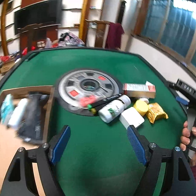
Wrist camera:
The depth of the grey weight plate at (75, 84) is 29 cm.
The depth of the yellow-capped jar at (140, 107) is 22 cm.
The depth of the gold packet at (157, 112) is 21 cm.
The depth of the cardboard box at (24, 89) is 19 cm.
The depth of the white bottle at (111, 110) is 19 cm.
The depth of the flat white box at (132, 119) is 20 cm.
